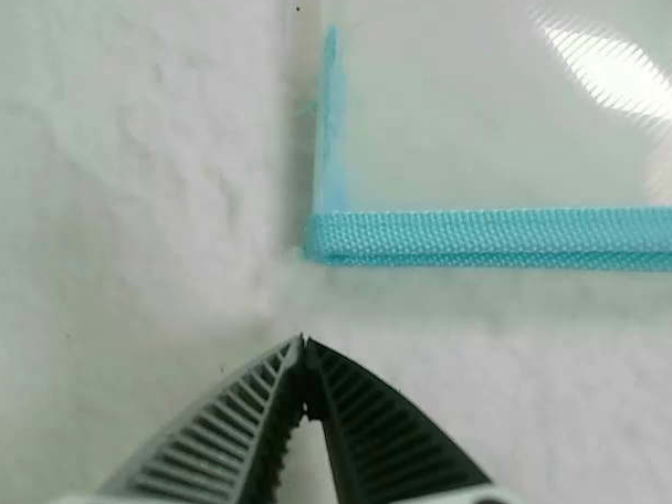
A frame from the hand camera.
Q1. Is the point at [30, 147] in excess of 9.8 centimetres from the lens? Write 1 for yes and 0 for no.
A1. 1

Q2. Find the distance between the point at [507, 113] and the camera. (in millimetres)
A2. Approximately 153 millimetres.

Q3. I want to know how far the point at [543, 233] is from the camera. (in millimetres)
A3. Approximately 141 millimetres.

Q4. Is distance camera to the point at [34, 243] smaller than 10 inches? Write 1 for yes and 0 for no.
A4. 1

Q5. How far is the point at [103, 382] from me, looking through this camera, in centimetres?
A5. Approximately 15.2 centimetres.

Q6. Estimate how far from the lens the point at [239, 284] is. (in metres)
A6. Approximately 0.152 metres.

